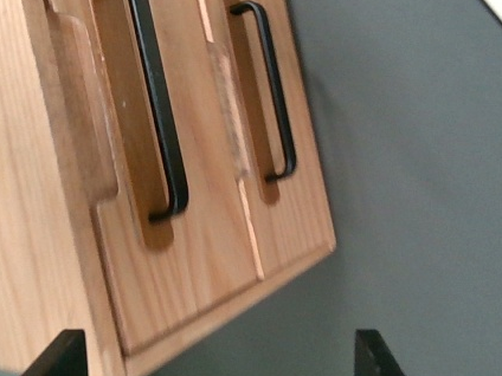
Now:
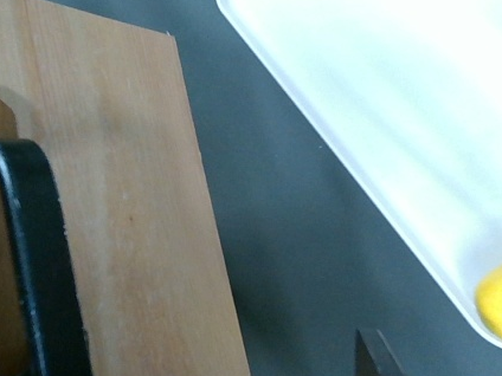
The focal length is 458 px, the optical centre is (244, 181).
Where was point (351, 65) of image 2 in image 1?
out of view
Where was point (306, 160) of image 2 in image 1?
out of view
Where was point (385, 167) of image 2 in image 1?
out of view
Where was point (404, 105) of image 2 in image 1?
out of view
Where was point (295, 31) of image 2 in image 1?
out of view
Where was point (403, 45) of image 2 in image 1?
out of view
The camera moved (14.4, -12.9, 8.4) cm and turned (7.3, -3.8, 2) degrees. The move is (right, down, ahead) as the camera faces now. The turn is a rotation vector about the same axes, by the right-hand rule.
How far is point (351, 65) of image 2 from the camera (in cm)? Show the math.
Match in image 1: out of view, so can't triangulate
Estimated depth: about 33.8 cm
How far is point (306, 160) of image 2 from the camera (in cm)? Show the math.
Match in image 1: out of view, so can't triangulate
Estimated depth: about 37.2 cm
